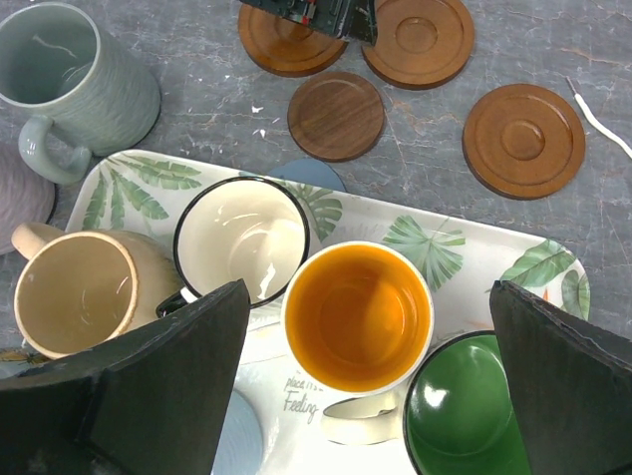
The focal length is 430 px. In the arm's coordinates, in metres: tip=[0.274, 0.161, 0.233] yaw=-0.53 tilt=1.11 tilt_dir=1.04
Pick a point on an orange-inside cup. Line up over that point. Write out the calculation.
Orange-inside cup: at (358, 306)
Where the gripper would land: (374, 317)
Gap right in the picture ≈ -0.013 m
Gap up in the picture ≈ 0.009 m
Picture right, in the arm's axes = (cos(yaw), sin(yaw)) = (cos(-0.53), sin(-0.53)) = (0.863, -0.506)
Picture up, in the arm's axes = (-sin(yaw), cos(yaw)) = (0.506, 0.863)
Move = gap right · picture right + gap up · picture up = -0.013 · (0.863, -0.506) + 0.009 · (0.506, 0.863) = (-0.007, 0.014) m
New position = tip + move = (0.274, 0.161) + (-0.007, 0.014) = (0.267, 0.175) m
Distance to move = √((-0.007)² + 0.014²) = 0.016 m
Lined up already (within 0.02 m)? 0.016 < 0.02, so yes
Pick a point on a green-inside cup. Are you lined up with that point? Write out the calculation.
Green-inside cup: at (461, 426)
Where the gripper would land: (374, 317)
Gap right in the picture ≈ 0.067 m
Gap up in the picture ≈ -0.085 m
Picture right, in the arm's axes = (cos(yaw), sin(yaw)) = (cos(-0.53), sin(-0.53)) = (0.863, -0.506)
Picture up, in the arm's axes = (-sin(yaw), cos(yaw)) = (0.506, 0.863)
Move = gap right · picture right + gap up · picture up = 0.067 · (0.863, -0.506) + (-0.085) · (0.506, 0.863) = (0.015, -0.107) m
New position = tip + move = (0.274, 0.161) + (0.015, -0.107) = (0.289, 0.054) m
Distance to move = √(0.015² + (-0.107)²) = 0.108 m
Lined up (within 0.02 m)? 0.108 ≥ 0.02, so no
